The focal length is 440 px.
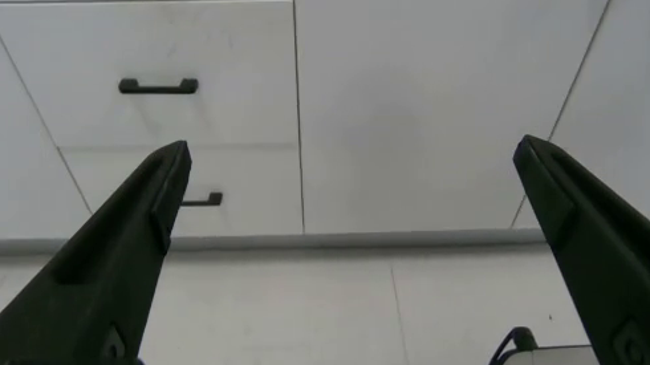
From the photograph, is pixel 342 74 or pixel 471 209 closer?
pixel 342 74

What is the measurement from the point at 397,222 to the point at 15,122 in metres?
0.596

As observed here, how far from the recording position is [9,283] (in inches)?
31.64

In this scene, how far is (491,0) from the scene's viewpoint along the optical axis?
515mm

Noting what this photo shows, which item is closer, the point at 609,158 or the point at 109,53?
the point at 109,53

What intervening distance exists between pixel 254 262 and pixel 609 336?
778 mm

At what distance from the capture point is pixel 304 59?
55.3 cm

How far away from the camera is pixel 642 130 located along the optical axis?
24.68 inches

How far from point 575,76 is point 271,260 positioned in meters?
0.585

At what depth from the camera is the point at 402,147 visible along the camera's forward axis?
0.647 metres

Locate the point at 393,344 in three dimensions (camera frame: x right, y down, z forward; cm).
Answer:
(11.5, 27.2, 73.3)

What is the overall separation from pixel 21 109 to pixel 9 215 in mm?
238

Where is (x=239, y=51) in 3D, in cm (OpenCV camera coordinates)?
(-10.6, -16.4, 54.5)

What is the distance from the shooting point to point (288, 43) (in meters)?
0.540

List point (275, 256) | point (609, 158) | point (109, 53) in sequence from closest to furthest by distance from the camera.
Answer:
1. point (109, 53)
2. point (609, 158)
3. point (275, 256)

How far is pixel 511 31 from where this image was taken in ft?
1.777

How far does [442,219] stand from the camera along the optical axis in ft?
2.465

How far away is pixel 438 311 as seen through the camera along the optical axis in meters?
0.778

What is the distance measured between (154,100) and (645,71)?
25.67 inches

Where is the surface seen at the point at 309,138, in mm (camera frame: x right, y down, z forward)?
(-21, -63, 633)

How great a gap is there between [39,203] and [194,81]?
1.240 feet

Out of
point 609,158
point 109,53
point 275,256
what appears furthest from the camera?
point 275,256

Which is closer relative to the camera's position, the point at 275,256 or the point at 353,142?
the point at 353,142
